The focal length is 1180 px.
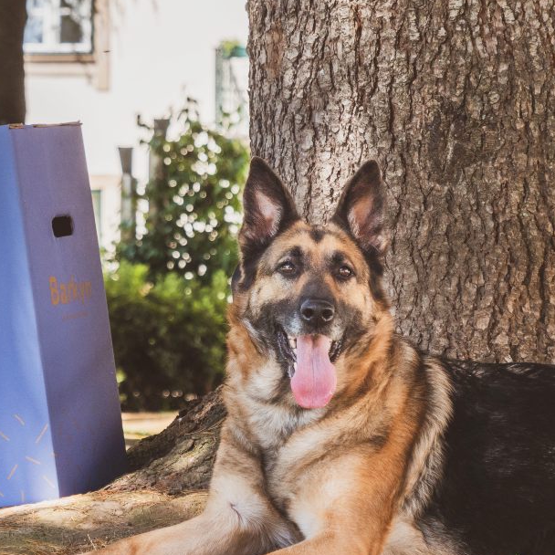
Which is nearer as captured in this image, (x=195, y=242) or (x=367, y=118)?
(x=367, y=118)

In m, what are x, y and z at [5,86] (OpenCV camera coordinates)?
(-2.40, -1.68, 10.33)

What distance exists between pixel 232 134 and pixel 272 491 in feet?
33.7

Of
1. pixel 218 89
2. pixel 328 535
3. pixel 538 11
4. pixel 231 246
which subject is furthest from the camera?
pixel 218 89

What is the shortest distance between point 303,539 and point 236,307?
912 mm

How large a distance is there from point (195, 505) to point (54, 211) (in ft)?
4.94

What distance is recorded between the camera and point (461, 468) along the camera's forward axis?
14.3 feet

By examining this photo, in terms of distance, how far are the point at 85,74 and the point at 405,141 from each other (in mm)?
11705

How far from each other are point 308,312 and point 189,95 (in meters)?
12.7

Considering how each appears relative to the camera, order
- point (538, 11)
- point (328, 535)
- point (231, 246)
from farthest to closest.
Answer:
1. point (231, 246)
2. point (538, 11)
3. point (328, 535)

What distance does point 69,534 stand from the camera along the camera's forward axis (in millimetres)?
4890

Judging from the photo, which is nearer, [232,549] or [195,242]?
[232,549]

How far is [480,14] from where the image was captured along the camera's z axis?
517 centimetres

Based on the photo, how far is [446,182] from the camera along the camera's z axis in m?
5.20

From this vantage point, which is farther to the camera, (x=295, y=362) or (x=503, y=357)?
(x=503, y=357)

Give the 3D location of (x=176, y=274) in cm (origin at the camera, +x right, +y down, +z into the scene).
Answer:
(-112, -4, 1302)

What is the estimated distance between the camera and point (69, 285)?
551 cm

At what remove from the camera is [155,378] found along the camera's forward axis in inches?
461

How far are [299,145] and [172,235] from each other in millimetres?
7636

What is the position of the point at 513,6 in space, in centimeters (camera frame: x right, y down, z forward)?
(101, -116, 517)

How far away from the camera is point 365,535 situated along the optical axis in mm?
4066

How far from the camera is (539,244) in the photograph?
519 centimetres

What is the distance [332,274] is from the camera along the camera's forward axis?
4.37m
